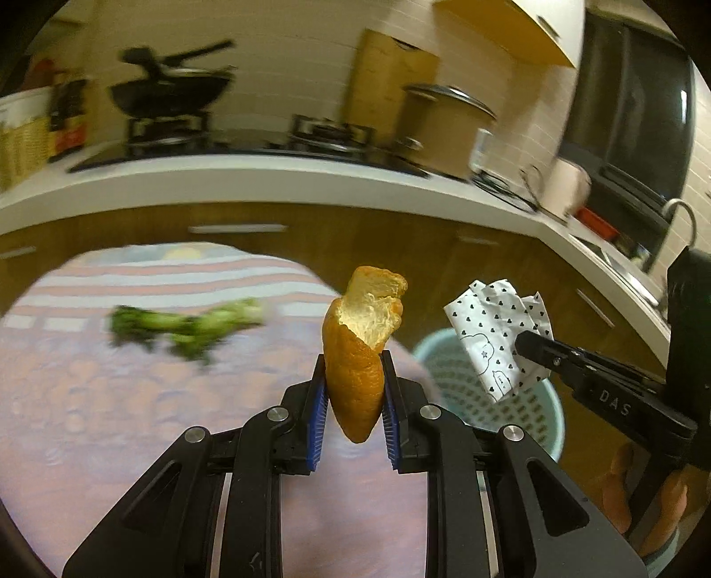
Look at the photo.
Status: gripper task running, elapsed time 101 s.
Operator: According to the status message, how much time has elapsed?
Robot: 101 s
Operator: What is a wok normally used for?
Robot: Stir-frying food
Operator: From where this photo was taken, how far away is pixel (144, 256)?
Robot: around 27.7 centimetres
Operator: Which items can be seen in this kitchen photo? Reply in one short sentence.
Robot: A piece of bread, leafy greens, a patterned cloth, a round basket, a wok, a large pot and a kettle are in view.
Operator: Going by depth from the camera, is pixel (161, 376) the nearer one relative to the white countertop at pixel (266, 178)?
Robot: yes
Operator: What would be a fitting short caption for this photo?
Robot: Robot gripper holding bread in a kitchen
